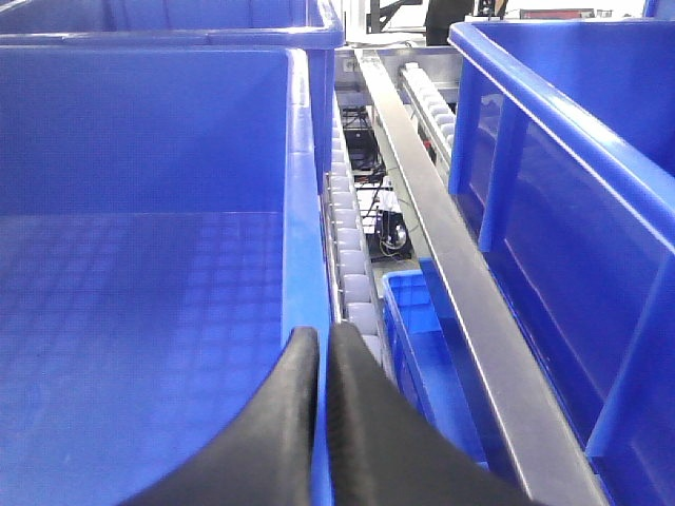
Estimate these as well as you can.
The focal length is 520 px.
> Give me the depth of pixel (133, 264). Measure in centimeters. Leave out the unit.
44.8
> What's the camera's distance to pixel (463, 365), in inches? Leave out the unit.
12.7
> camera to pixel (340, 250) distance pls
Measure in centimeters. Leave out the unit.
48.8
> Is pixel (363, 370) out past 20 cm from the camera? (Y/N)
N
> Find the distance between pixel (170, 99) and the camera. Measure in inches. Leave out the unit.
17.4
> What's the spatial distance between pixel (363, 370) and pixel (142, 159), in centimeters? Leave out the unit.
42.6
